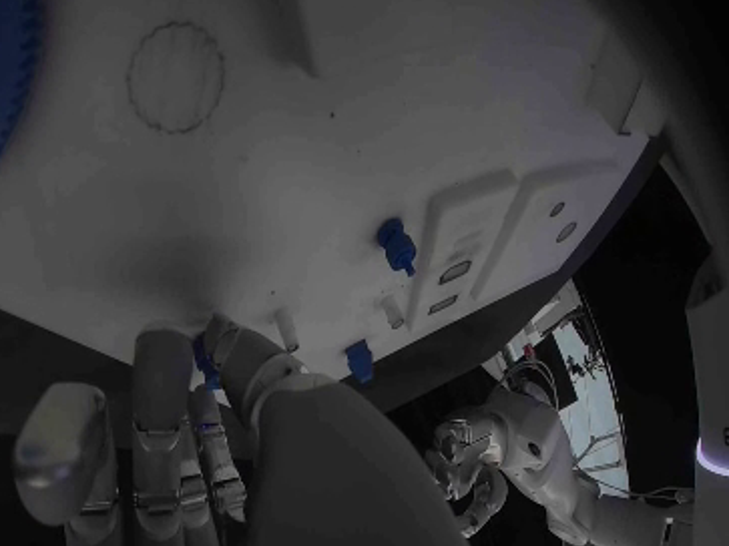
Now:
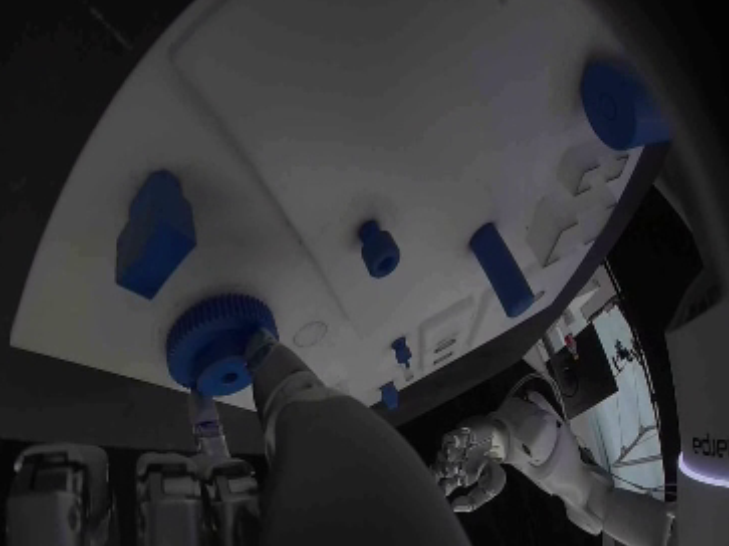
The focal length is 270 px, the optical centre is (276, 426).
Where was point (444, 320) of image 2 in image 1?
[472, 198]
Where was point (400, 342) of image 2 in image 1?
[394, 228]
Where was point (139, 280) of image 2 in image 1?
moved
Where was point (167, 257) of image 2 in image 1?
moved
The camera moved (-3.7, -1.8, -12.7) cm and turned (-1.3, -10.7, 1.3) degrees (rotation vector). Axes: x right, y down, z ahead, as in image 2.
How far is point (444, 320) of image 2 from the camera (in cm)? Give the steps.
In image 1: (472, 198)
Lens distortion: too large to triangulate
Depth by eye ≈ 19.6 cm
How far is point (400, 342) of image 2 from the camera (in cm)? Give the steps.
In image 1: (394, 228)
Lens distortion: too large to triangulate
Depth by eye ≈ 21.8 cm
